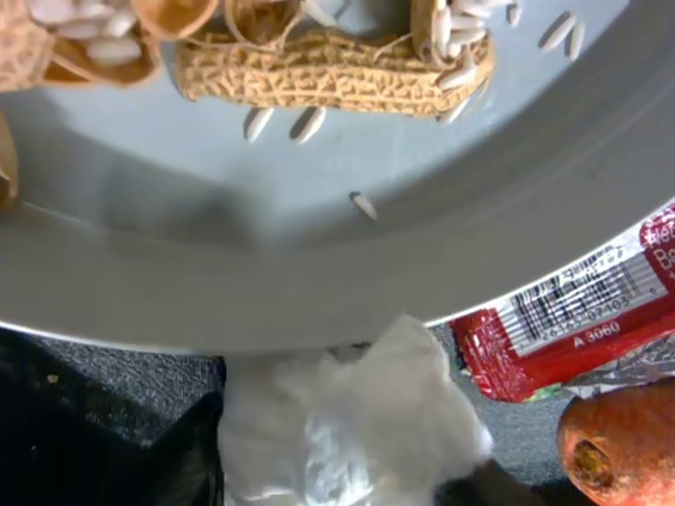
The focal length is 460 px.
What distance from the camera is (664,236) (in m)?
0.101

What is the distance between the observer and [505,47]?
0.253 feet

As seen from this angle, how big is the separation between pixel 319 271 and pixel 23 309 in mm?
46

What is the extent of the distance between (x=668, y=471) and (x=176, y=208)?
0.110m

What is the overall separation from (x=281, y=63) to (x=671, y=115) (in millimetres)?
66

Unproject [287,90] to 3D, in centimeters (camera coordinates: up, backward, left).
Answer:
(2.4, -6.9, 0.8)

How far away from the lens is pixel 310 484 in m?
0.068

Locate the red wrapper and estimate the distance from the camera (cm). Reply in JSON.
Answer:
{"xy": [625, 295], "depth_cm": 10.4}

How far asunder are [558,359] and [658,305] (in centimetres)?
2.4

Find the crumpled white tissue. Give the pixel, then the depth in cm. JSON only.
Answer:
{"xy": [345, 427], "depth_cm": 6.9}

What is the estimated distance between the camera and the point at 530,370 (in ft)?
0.356

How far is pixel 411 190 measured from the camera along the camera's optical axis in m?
0.087

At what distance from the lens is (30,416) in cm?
8.7

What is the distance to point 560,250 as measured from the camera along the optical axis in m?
0.078

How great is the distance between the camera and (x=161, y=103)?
0.067 metres

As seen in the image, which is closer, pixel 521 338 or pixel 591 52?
pixel 591 52

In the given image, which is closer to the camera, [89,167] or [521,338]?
[89,167]

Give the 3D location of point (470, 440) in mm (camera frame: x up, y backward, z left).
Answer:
(-27, -66, -19)

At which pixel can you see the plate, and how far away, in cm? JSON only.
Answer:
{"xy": [288, 241], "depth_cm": 8.5}

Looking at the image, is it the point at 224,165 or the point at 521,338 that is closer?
the point at 224,165
